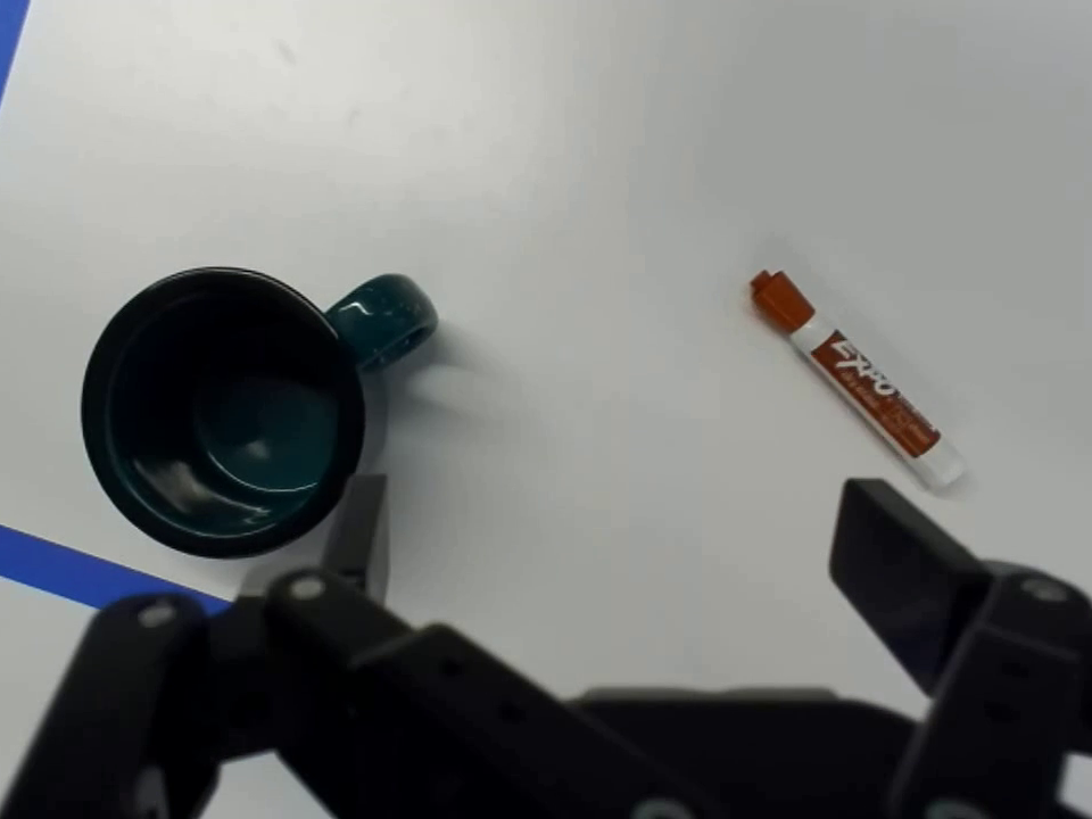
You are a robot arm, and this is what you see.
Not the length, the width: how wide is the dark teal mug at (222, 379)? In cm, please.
My estimate is 10.0 cm.
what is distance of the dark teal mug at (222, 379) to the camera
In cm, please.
Looks like 37.4 cm.
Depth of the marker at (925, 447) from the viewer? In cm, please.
36.6 cm, roughly.
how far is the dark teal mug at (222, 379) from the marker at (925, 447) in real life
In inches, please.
Around 12.3 in, point to point.
